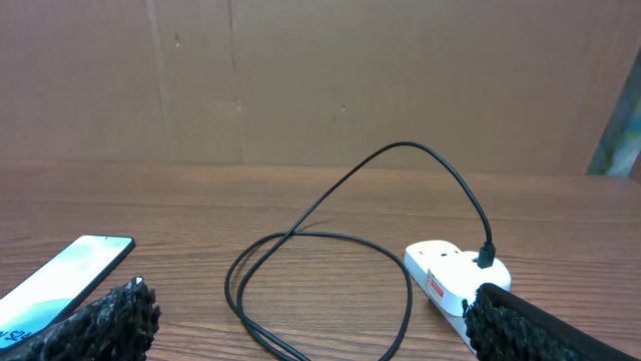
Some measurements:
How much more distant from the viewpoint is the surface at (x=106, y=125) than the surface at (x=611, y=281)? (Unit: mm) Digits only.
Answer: 269
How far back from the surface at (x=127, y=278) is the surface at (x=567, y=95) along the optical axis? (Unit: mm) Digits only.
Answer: 205
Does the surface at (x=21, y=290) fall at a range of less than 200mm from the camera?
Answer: No.
